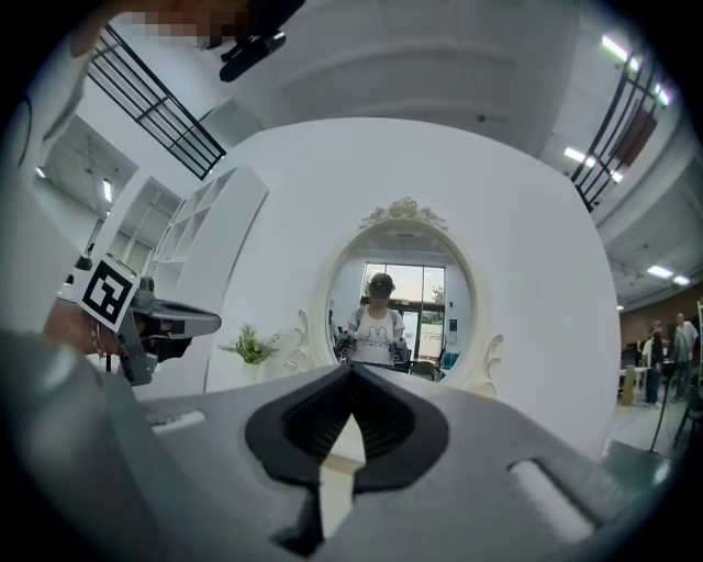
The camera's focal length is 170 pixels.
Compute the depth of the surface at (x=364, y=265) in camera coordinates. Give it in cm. 59.1 centimeters
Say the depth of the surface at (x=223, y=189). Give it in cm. 67.9 centimeters
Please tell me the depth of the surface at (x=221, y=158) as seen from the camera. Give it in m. 2.285 meters
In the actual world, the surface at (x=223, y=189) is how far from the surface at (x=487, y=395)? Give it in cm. 136.0 centimeters
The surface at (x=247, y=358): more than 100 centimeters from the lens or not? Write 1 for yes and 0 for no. 0
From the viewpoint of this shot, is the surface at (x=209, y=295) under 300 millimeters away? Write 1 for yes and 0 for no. 0
